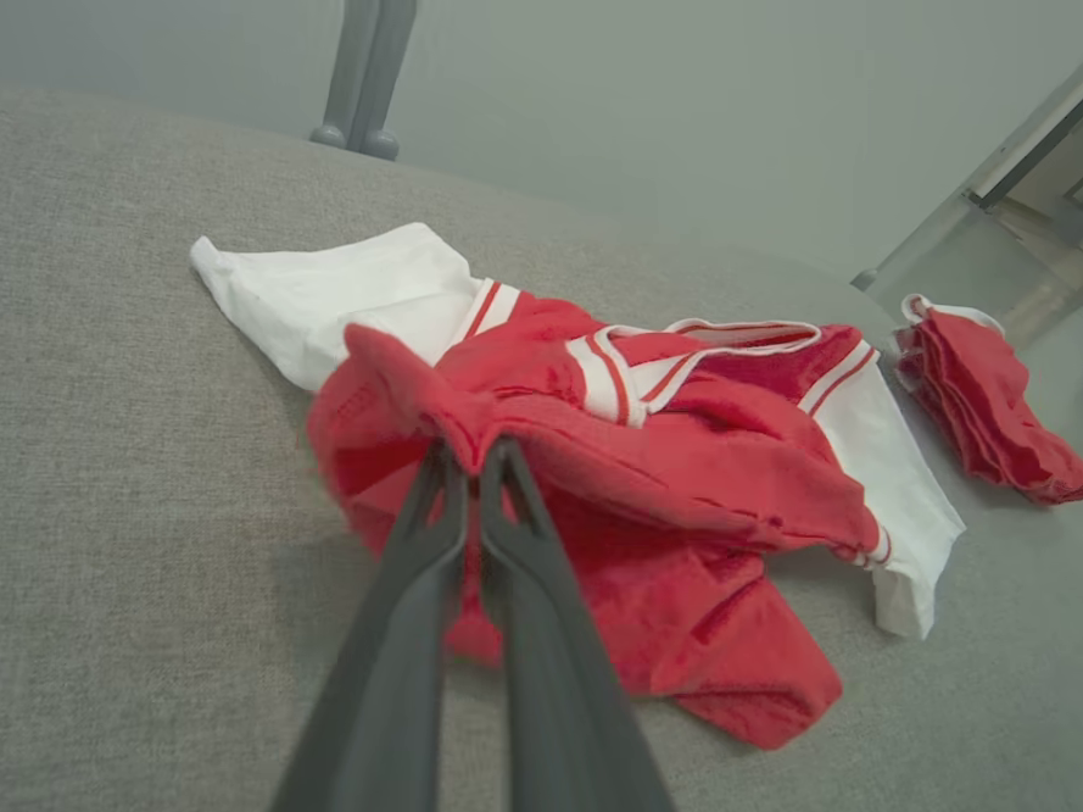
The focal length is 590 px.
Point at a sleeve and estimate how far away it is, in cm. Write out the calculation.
Pixel: (858, 416)
Opposite edges: (857, 372), (934, 616)
Size in pixels = sqrt((934 - 857)^2 + (616 - 372)^2) = 256 px
Actual size ≈ 12.8 cm
Depth = focal length * actual size / size in pixels = 590 * 12.8 / 256 = 29.5 cm
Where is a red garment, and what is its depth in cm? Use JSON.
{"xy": [966, 376], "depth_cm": 39.8}
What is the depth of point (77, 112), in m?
0.31
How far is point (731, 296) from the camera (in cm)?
44.5
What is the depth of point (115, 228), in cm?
25.2
